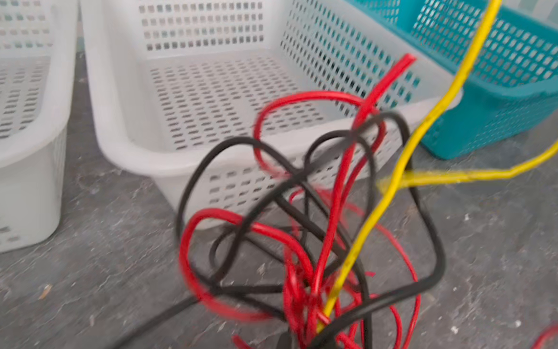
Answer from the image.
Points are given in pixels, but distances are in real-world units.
The direct distance between pixel (260, 176) and pixel (461, 214) works out to 214 mm.
For pixel (438, 204) versus pixel (421, 7), the deeper object is pixel (421, 7).
From the viewpoint of this photo, pixel (541, 287) is 251 mm away.
In terms of distance to the camera, between pixel (444, 8) and pixel (461, 214) the larger belongs to pixel (444, 8).
The camera is separated from pixel (181, 111) by 365 mm.
The estimated depth of pixel (260, 176) from the camera is 205 mm.
